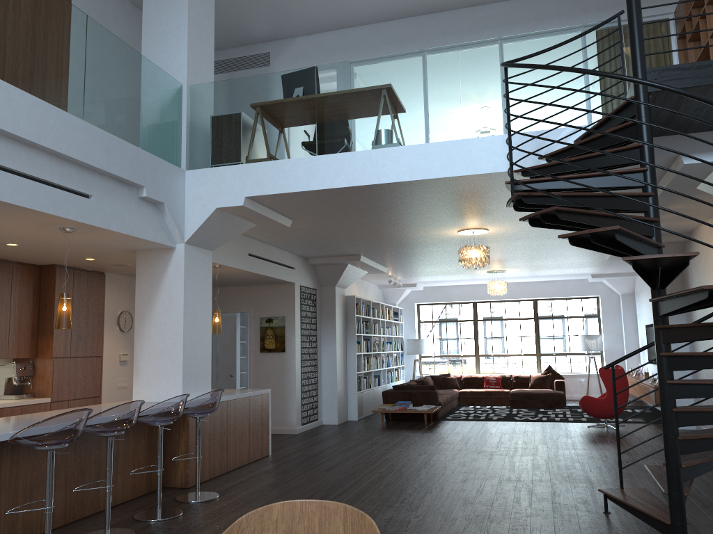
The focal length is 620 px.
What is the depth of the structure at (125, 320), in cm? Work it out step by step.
Edge pixels: (124, 310), (124, 332)
Physical size ≈ 31.4 cm
Apparent size = 332 - 310 = 22 px
Depth = focal length · physical size / apparent size = 620 · 31.4 / 22 = 884.9 cm
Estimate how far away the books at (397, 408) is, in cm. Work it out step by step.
Edge pixels: (385, 408), (407, 408)
Physical size ≈ 40.1 cm
Apparent size = 407 - 385 = 22 px
Depth = focal length · physical size / apparent size = 620 · 40.1 / 22 = 1130.1 cm
